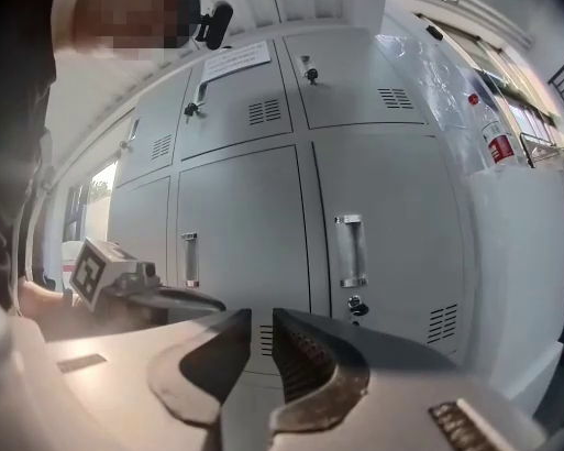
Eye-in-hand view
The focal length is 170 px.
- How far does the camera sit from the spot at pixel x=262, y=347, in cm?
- 24.8cm
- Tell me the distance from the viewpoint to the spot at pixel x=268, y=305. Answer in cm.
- 25.9cm
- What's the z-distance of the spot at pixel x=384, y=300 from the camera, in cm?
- 22.6cm
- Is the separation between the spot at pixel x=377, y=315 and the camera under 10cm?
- No
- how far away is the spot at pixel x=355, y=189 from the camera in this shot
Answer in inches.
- 10.3in
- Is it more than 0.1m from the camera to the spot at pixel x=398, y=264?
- Yes
